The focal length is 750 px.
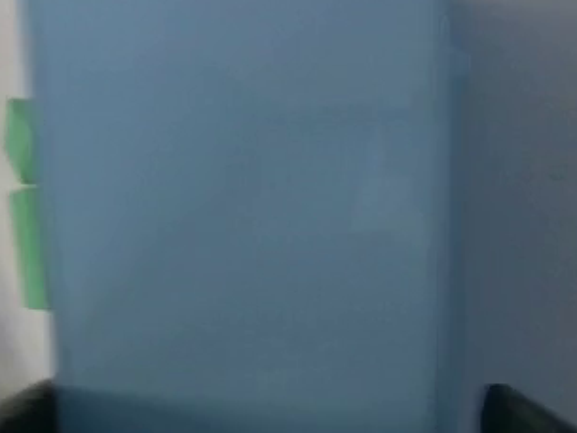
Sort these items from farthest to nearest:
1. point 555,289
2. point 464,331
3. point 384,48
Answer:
point 464,331
point 555,289
point 384,48

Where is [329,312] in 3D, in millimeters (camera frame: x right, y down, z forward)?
(7, 16, 124)

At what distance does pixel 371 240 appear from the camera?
0.122 metres

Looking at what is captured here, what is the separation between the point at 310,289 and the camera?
4.88 inches

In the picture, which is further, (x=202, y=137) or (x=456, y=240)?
(x=456, y=240)

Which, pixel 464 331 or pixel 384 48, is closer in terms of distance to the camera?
pixel 384 48

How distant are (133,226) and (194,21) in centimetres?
3.5

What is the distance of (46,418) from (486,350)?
101 mm

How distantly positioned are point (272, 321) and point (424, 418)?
30mm

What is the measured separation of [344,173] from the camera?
0.122m

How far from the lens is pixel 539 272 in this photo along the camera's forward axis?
0.162 metres

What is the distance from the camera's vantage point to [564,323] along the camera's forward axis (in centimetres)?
15.8

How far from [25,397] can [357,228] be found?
0.065 metres

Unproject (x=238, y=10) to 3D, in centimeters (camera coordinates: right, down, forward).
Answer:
(-0.8, -3.2, 12.2)

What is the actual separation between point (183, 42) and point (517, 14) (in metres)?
0.078

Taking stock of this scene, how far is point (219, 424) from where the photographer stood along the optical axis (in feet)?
0.419

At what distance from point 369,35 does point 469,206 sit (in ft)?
0.229

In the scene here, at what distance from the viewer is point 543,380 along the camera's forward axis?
163 millimetres

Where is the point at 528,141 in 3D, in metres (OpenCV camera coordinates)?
(0.052, -0.016, 0.162)

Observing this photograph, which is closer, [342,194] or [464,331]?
[342,194]

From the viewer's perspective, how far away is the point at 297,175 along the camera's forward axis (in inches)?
4.84

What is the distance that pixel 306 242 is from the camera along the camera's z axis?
0.123m

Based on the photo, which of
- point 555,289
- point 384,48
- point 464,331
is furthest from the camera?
point 464,331
